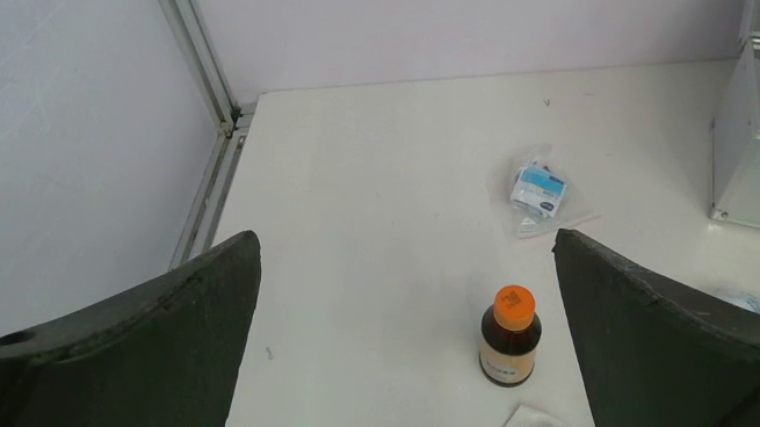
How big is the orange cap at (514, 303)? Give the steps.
Real span ≈ 3.1 cm
Endpoints: (514, 286), (514, 331)
Span in the image = 331 - 286 = 45 px
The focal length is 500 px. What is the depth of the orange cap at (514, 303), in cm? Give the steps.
Distance from the camera = focal length × real span / span in the image = 500 × 3.1 / 45 = 34.4 cm
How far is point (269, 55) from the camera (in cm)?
66.9
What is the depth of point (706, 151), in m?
0.57
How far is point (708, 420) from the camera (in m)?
0.07
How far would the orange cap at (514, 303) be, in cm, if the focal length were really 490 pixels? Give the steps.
Distance from the camera = focal length × real span / span in the image = 490 × 3.1 / 45 = 33.8 cm
